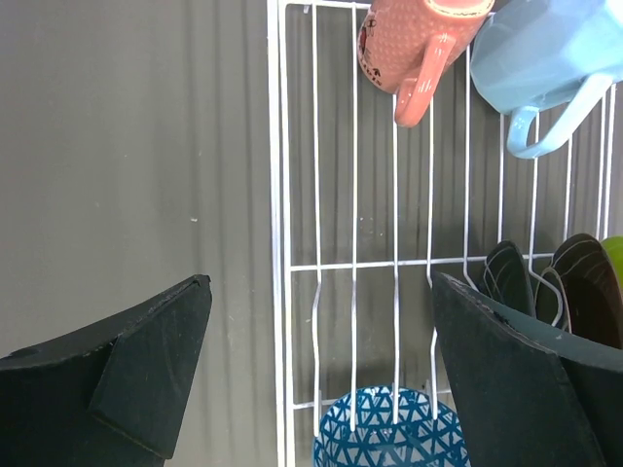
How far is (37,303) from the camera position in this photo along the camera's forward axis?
0.272 m

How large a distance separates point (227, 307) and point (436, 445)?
189 millimetres

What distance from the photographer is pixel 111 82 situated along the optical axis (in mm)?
266

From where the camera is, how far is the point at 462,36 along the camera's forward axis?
0.208 metres

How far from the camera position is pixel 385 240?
1.025ft

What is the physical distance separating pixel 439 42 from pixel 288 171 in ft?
0.448

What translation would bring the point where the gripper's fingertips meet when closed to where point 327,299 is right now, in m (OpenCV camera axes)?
(0.008, 0.034, 0.159)

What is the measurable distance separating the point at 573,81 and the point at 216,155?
0.780ft

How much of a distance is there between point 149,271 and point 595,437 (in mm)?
280

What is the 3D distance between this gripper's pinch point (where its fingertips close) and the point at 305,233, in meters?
0.153

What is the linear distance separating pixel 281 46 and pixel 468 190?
0.190 metres

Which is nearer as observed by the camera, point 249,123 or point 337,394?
point 249,123

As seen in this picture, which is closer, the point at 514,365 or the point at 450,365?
the point at 514,365

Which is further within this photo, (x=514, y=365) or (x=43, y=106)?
(x=43, y=106)

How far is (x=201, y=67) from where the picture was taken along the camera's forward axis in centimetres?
27.5

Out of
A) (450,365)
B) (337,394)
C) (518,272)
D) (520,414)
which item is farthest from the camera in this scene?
(337,394)

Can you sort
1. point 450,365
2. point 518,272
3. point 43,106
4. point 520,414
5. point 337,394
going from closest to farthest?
1. point 520,414
2. point 450,365
3. point 518,272
4. point 43,106
5. point 337,394

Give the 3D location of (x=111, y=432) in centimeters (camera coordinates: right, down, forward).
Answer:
(-4.5, 4.3, 8.2)

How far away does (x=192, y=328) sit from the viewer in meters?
0.130

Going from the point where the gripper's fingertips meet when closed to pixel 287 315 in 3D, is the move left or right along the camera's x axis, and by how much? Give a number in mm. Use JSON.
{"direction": "left", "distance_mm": 24}

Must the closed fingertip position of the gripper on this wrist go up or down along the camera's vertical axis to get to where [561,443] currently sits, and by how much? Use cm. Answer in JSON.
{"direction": "down", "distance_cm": 1.9}

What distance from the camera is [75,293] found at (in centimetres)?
27.6

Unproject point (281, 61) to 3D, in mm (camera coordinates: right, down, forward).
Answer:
(-26, -130, 284)

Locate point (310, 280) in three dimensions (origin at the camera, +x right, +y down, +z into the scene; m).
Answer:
(-0.005, 0.037, 0.304)

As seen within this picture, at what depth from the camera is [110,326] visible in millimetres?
94

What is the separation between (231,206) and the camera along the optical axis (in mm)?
289

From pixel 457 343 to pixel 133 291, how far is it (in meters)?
0.244
